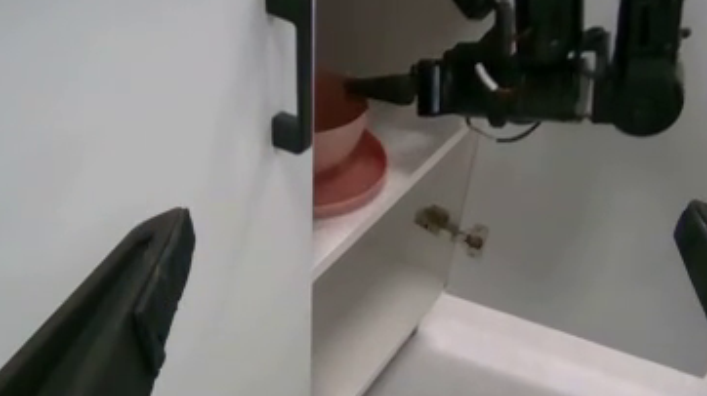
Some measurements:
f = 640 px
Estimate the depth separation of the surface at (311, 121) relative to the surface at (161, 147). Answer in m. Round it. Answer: about 0.10 m
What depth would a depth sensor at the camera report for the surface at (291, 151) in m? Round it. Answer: about 0.40 m
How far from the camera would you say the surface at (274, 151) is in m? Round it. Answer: about 0.39 m
